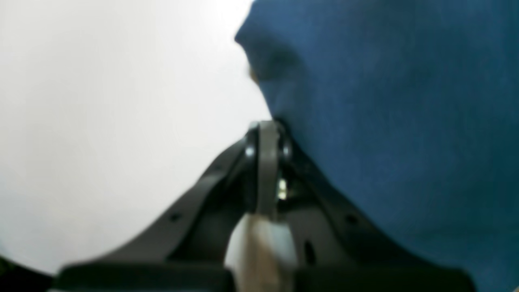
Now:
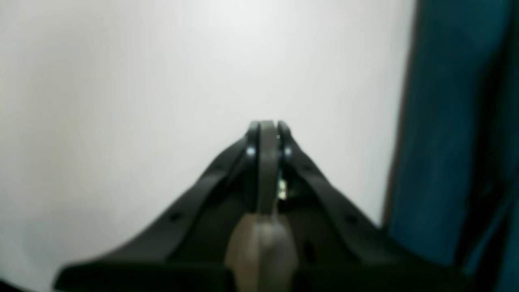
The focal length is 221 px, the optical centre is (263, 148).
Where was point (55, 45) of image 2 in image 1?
[27, 49]
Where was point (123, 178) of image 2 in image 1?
[92, 167]
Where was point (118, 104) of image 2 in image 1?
[81, 98]
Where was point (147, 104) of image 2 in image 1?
[105, 96]
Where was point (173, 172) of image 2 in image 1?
[134, 160]
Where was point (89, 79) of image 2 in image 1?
[56, 76]
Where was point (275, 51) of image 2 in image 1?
[220, 32]
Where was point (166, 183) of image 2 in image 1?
[129, 172]
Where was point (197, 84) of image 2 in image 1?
[147, 73]
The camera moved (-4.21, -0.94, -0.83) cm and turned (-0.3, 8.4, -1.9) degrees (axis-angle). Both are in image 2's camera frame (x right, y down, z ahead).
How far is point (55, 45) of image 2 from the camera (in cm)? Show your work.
Same point in image 1: (27, 49)
Lens distortion: too large to triangulate
Estimated depth ≈ 10.7 cm
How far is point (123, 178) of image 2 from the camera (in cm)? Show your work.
Same point in image 1: (92, 167)
Lens distortion: small
Without the rotation = (92, 167) rotated by (0.3, -8.4, 1.9) degrees = (33, 161)
Disparity in x = 33 - 123 = -90 px
Pixels from centre = 33 - 263 = -230 px
Depth = (focal length · move right - pixels from centre · move ahead) / disparity = (221 · (-4.21) - (-230) · (-0.83)) / (-90) = (-930.41 - 190.9) / (-90) = -1121.31 / (-90) = 12.5 cm
